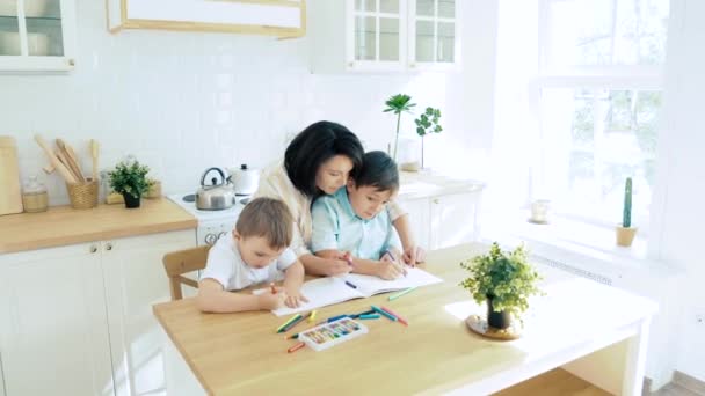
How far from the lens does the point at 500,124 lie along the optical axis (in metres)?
4.21

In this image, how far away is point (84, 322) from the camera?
262 centimetres

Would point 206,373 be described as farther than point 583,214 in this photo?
No

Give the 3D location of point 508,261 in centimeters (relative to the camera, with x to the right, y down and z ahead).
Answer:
(41, 16, 155)

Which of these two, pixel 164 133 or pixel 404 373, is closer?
pixel 404 373

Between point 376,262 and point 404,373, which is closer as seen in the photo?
point 404,373

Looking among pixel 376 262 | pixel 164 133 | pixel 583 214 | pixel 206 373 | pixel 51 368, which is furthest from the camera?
pixel 583 214

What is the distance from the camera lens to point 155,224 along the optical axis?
270 centimetres

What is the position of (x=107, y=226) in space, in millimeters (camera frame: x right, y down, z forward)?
(-1088, 126, 2646)

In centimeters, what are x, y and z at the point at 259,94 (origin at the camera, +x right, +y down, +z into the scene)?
(-57, -63, 362)

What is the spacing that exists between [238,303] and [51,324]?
1.30 metres

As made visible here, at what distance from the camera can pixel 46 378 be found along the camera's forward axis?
2.57 m

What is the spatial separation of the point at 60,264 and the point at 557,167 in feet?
10.6

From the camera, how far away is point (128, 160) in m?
3.22

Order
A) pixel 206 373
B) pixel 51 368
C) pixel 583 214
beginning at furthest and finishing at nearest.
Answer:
1. pixel 583 214
2. pixel 51 368
3. pixel 206 373

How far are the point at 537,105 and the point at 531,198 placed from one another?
0.68 metres

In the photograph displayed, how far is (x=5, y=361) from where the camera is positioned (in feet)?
8.10

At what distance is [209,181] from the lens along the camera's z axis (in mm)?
3514

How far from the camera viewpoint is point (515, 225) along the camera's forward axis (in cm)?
409

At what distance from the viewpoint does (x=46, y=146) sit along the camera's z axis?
2.97m

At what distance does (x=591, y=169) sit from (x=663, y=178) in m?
0.89

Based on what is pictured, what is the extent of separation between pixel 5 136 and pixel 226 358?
2.14 m

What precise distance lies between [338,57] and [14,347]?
2.23 m
